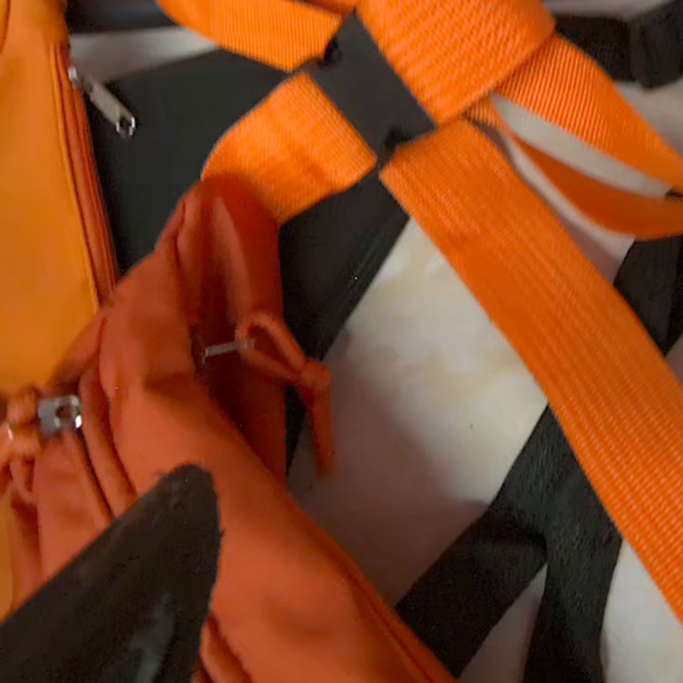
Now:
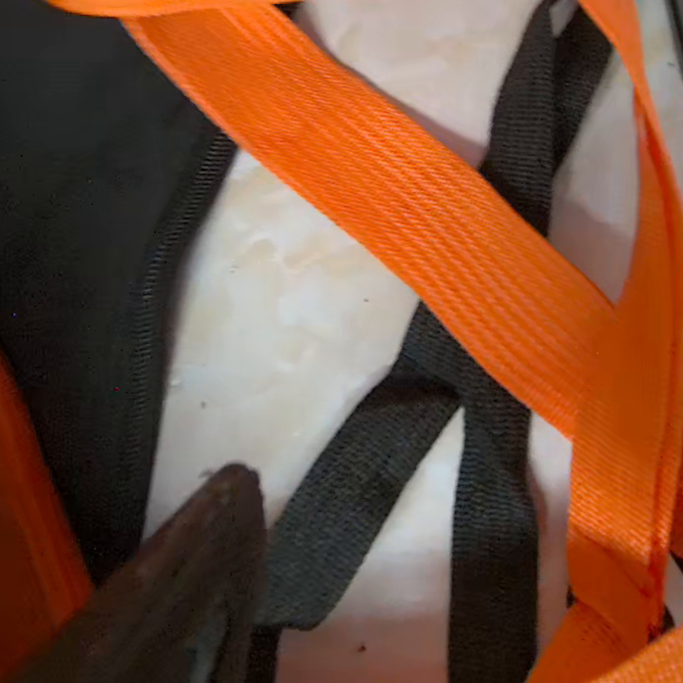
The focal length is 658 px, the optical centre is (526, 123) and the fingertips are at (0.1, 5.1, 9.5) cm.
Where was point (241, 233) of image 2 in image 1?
[370, 333]
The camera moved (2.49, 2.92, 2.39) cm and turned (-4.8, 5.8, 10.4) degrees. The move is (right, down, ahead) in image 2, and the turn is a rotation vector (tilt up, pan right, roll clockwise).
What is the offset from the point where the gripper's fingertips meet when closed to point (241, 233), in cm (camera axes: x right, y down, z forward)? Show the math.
Same point in image 1: (370, 333)
Lens distortion: small
With the camera's turn undone = (370, 333) rotated by (4.8, -5.8, -10.4) degrees = (339, 309)
Parallax in x = 339 − 241 = 98 px
Pixels from centre = 339 − 526 = -187 px
Depth = (focal length × move right − pixels from centre × move ahead) ÷ parallax = (658 × 2.49 − (-187) × 2.39) ÷ 98 = (1638.42 − (-446.93)) ÷ 98 = 2085.35 ÷ 98 = 21.3 cm
Right of the camera ≈ -9.2 cm
Down from the camera ≈ 3.3 cm
Offset = (right, down, depth) − fingertips = (-9.2, 3.3, 21.3) − (0.1, 5.1, 9.5) = (-9.3, -1.8, 11.8) cm
Between the fingers? no
